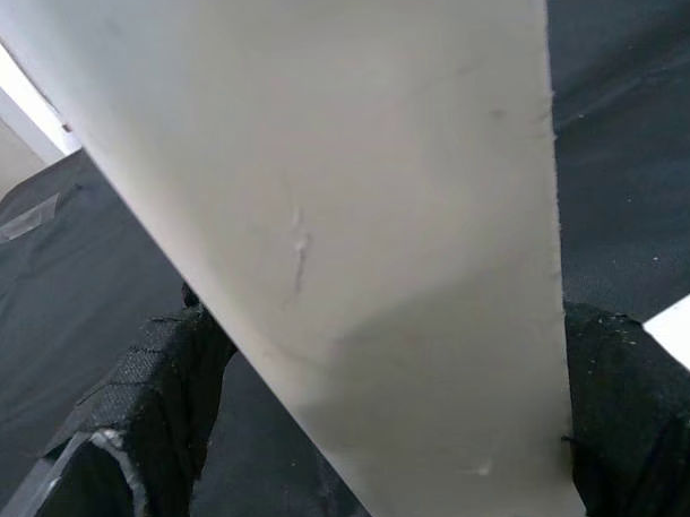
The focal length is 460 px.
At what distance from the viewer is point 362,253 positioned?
0.060 meters

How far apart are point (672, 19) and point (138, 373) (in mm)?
350

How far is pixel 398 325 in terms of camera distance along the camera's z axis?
6.1 cm

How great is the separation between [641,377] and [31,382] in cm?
32.2

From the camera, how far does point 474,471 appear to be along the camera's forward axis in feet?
0.259

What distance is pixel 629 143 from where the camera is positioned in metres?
0.214

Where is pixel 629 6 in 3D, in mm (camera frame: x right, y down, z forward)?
(194, -172, 311)

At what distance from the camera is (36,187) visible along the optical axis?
64.0 cm

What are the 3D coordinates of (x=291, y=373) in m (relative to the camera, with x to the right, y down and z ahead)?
(-0.008, 0.018, 0.071)

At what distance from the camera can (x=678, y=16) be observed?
0.906ft

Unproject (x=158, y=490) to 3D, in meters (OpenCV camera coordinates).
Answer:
(-0.026, 0.033, 0.066)

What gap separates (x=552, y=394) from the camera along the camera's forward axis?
0.072 metres

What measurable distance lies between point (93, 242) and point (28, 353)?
121 mm

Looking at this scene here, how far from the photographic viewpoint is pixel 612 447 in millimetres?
68

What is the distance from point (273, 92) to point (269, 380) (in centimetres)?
4.5

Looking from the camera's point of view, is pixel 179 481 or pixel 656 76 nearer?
pixel 179 481

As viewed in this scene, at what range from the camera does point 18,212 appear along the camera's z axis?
57.4 cm

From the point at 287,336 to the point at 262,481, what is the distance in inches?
4.28

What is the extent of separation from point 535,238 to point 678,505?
4.0 centimetres

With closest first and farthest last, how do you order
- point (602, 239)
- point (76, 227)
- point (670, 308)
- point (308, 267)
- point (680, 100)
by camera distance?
1. point (308, 267)
2. point (670, 308)
3. point (602, 239)
4. point (680, 100)
5. point (76, 227)

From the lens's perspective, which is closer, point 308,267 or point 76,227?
point 308,267

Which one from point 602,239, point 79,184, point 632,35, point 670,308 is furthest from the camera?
point 79,184

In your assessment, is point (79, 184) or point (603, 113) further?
point (79, 184)
